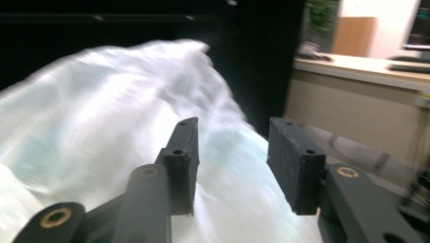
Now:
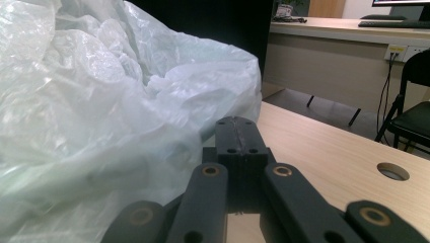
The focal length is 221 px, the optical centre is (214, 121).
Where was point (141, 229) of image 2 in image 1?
on the gripper
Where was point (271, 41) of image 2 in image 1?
[293, 76]
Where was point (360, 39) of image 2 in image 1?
[389, 84]
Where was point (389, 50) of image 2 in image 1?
[423, 97]
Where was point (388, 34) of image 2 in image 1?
[419, 81]
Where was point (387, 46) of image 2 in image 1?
[418, 92]
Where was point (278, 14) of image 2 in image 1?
[302, 51]
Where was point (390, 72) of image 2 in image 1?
[426, 120]
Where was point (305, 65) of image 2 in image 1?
[329, 103]
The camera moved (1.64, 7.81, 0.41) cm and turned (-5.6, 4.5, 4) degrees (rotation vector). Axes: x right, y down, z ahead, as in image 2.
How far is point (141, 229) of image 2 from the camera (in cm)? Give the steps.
Match in image 1: it moves with the camera, so can't triangulate
Depth: about 4.9 cm
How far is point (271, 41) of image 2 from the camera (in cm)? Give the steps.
Match in image 1: (293, 76)
Lens distortion: small
Corrected for the turn = (293, 76) rotated by (5.6, -4.5, -4) degrees = (272, 49)
Shift in y = 49 - 41 = 8 px, too small to triangulate
Depth: about 177.0 cm
